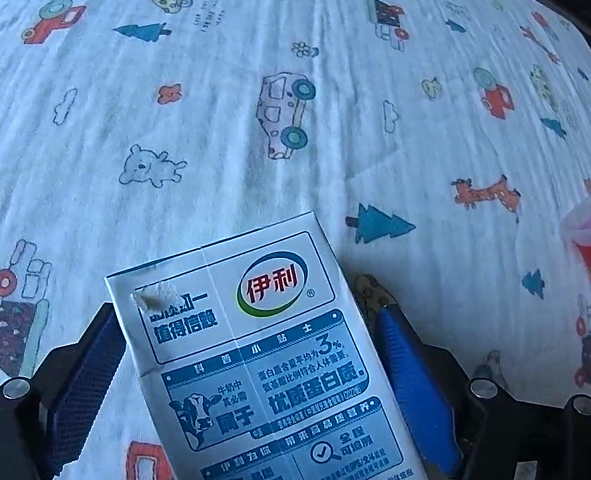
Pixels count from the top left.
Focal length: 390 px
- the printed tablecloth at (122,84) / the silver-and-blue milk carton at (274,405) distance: 160mm
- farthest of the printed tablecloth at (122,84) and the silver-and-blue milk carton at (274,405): The printed tablecloth
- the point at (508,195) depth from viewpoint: 199mm
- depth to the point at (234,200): 158mm
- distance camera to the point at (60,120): 152mm
